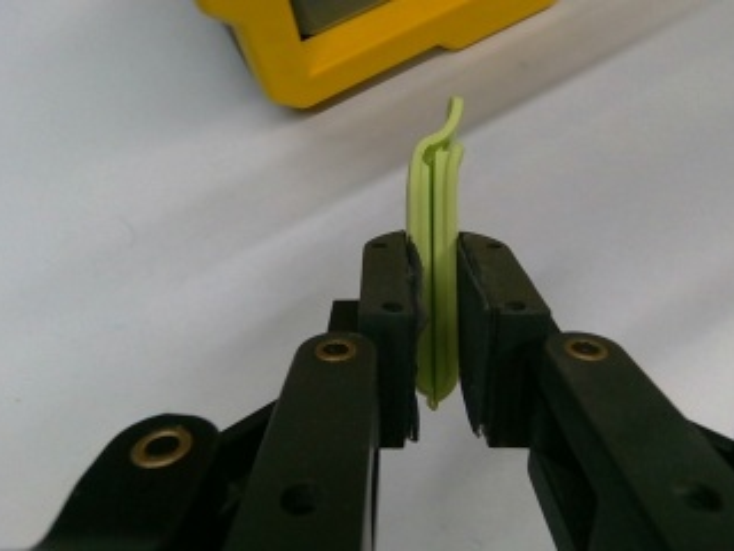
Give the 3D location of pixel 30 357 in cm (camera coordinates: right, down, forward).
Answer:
(-11.2, 2.7, 17.4)

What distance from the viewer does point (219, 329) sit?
16.9 cm

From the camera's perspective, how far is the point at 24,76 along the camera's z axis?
0.738 ft

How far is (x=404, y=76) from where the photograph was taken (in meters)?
0.201

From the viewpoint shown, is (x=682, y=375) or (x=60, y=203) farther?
(x=60, y=203)

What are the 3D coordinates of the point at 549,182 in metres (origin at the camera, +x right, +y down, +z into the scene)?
(0.066, -0.034, 0.176)

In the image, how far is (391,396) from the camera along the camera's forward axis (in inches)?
3.26

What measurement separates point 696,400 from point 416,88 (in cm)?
14.8

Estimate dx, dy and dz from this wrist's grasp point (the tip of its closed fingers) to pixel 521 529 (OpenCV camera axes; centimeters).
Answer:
(2.6, 6.9, 2.6)

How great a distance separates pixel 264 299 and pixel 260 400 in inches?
1.32

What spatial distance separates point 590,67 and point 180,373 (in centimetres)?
19.0

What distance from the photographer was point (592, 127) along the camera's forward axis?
182 mm

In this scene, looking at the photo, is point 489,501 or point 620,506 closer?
point 620,506

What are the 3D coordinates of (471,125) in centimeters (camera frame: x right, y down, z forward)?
(4.0, -5.8, 18.9)

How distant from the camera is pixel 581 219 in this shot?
16.9 cm

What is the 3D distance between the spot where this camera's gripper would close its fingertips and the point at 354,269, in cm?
6.5

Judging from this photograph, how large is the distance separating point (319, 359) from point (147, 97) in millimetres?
183

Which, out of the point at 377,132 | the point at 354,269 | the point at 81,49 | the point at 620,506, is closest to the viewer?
the point at 620,506

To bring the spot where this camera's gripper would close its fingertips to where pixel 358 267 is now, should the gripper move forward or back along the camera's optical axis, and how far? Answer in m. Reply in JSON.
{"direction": "forward", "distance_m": 0.061}

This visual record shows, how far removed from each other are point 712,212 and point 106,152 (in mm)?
227

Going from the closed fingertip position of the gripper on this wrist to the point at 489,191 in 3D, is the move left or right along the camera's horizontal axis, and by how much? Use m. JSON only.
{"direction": "right", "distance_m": 0.027}

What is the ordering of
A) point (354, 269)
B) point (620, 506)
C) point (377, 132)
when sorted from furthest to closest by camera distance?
point (377, 132), point (354, 269), point (620, 506)

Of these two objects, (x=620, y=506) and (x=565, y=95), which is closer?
(x=620, y=506)

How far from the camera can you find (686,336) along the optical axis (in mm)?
150

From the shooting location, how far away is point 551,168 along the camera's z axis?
0.583 ft

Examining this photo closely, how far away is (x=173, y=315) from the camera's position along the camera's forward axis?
0.173 m

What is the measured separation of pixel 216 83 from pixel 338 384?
0.181 m
